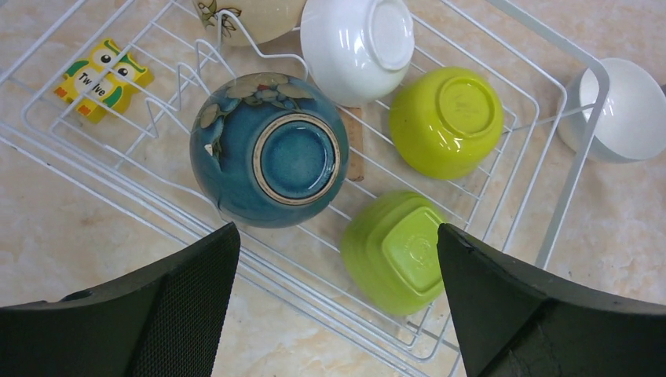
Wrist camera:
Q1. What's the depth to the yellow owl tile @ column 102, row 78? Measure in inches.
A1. 11.7 inches

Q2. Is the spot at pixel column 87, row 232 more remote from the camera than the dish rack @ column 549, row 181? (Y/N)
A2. N

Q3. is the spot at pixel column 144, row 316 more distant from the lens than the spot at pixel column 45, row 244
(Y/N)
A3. N

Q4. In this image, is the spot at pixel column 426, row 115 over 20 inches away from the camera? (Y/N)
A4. N

